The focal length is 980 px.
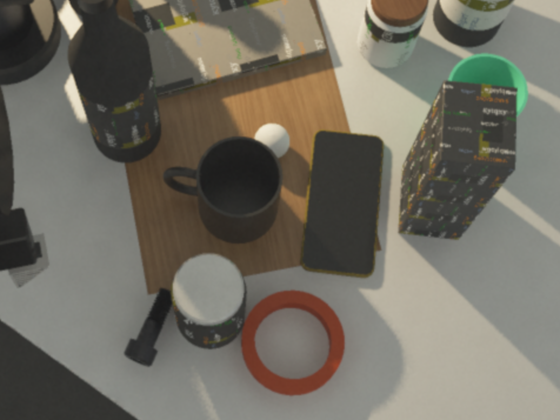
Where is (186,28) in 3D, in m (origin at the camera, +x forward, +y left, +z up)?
(1.095, 0.105, 0.203)

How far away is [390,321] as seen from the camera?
1020mm

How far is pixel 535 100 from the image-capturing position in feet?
3.628

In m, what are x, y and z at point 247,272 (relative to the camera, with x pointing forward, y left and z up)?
(1.027, 0.034, -0.065)

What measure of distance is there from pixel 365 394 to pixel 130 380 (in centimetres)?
23.6

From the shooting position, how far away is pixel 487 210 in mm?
1063

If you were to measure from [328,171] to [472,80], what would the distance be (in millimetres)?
176

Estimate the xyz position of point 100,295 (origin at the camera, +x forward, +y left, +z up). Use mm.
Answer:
(1011, 186, -89)

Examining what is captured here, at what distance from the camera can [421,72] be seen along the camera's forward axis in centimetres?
111.0

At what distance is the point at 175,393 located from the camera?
0.984 m

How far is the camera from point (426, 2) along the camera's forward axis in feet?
3.332

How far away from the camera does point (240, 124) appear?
3.539ft

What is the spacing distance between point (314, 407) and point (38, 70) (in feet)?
1.553

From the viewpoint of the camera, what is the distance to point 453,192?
91.6 cm

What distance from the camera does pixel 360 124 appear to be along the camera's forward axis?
1.086m
